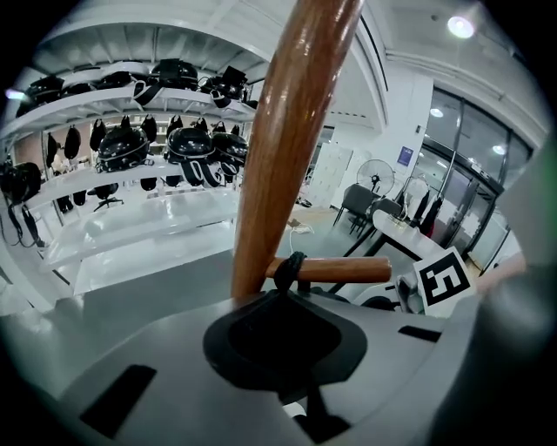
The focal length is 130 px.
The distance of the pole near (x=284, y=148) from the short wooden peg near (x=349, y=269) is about 9.5 cm.
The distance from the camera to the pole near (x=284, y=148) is 4.9 cm.
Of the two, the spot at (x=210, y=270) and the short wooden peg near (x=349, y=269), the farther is the spot at (x=210, y=270).
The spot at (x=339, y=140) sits 333.0 cm from the camera.
